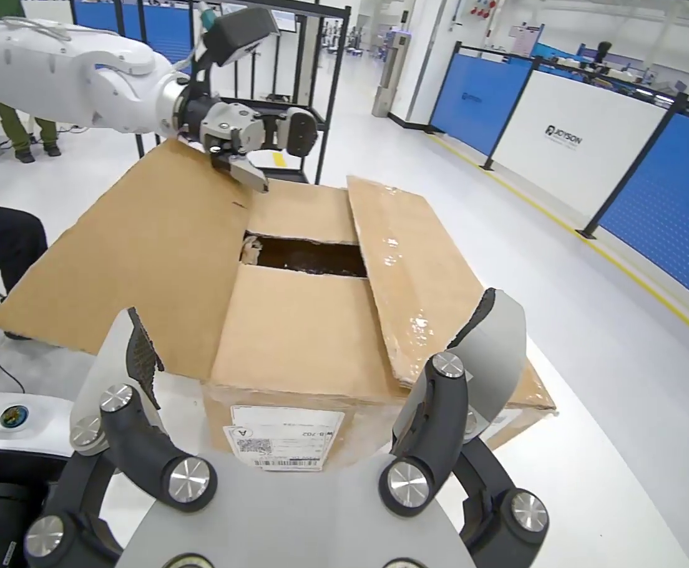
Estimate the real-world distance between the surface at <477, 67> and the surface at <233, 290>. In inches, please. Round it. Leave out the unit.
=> 184
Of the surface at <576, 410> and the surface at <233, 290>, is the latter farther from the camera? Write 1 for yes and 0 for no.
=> 0
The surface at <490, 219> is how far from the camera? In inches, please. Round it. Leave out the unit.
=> 99
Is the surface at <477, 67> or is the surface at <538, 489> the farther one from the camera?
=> surface at <477, 67>
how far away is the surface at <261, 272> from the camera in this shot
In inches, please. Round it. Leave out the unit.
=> 10
